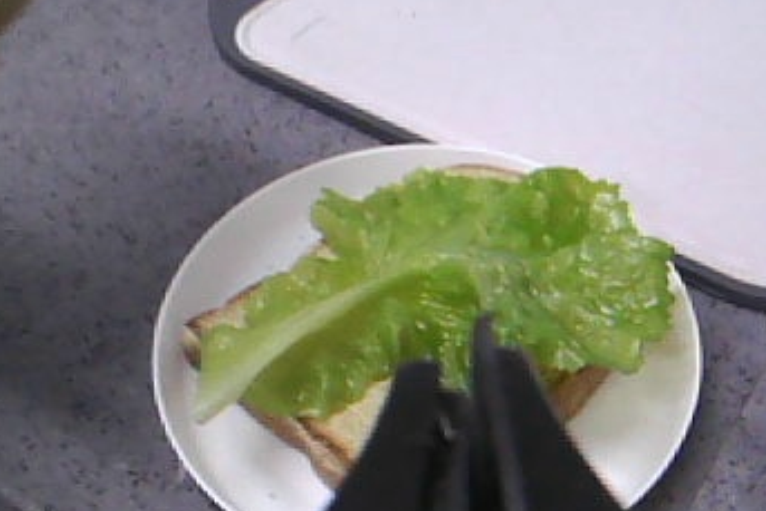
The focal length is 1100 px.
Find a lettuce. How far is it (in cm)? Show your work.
Location: (543, 251)
Edge pixels: (246, 310), (670, 250)
Span in pixels = sqrt((670 - 246)^2 + (310 - 250)^2) = 428 px
Actual span: about 14.2 cm
Distance from the camera = focal length * actual span / span in pixels = 1100 * 14.2 / 428 = 36.5 cm
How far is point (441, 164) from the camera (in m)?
0.44
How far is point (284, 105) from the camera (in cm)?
49.9
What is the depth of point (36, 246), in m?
0.43
